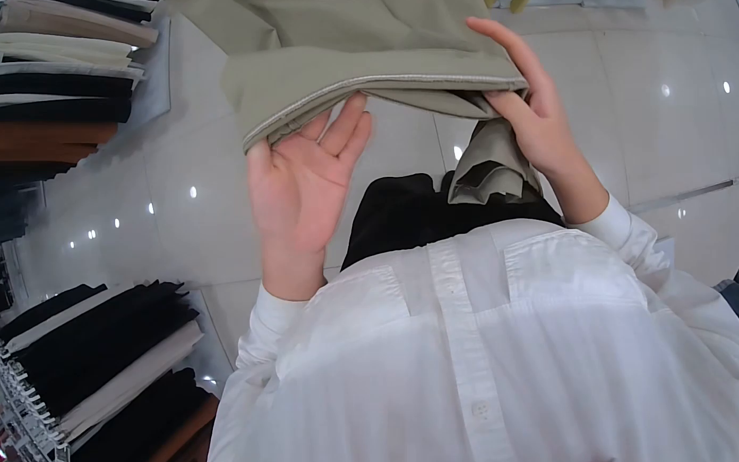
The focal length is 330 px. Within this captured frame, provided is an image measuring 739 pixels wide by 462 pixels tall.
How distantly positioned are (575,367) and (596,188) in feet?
0.577

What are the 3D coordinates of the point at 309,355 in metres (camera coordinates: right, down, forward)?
(-0.040, 0.080, 0.198)

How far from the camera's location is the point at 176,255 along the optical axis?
6.281ft

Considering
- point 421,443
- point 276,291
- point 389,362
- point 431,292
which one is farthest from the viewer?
point 276,291

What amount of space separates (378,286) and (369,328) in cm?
2.7

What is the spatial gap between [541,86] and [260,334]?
33.8cm

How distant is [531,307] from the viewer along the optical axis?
6.51 inches

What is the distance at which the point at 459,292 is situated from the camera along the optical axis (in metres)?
0.201

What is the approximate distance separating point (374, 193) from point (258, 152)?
0.577m

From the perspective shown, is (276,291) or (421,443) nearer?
(421,443)

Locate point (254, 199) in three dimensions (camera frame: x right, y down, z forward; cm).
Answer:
(-8.3, -2.2, 22.4)

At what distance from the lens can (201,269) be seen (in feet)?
5.864

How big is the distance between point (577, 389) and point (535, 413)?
2.6 centimetres

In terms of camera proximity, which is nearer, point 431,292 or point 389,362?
point 389,362

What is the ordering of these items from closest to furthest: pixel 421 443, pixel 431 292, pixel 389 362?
pixel 421 443 → pixel 389 362 → pixel 431 292

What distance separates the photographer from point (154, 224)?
1.883 metres

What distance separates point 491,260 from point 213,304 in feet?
6.270

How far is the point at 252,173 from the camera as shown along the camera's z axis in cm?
21.9

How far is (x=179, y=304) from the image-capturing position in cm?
151.7

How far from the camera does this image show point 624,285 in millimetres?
158

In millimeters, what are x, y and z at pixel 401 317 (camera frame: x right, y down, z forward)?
(19, 52, 190)

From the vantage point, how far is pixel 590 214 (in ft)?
0.807
